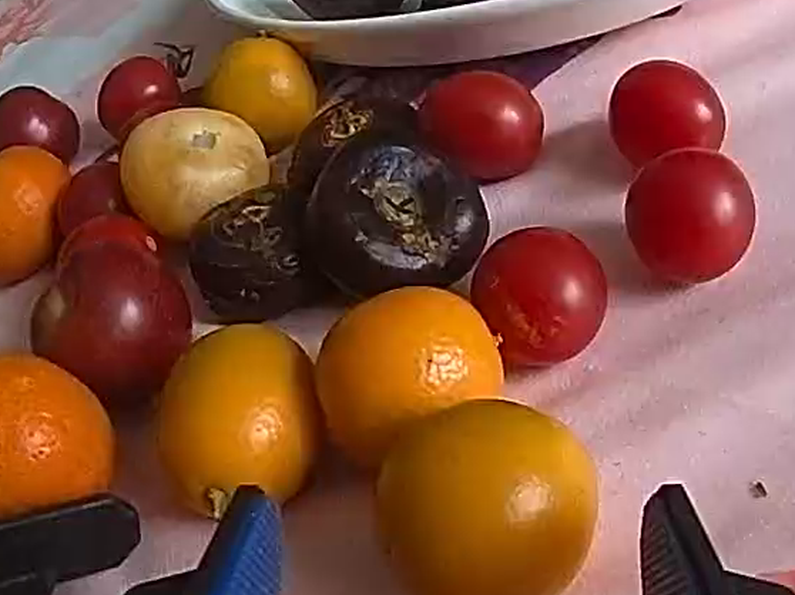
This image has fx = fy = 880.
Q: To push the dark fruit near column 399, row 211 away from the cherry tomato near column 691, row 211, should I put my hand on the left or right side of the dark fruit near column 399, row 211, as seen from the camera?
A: Right.
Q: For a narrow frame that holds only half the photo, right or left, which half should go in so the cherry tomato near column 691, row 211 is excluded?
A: Left.
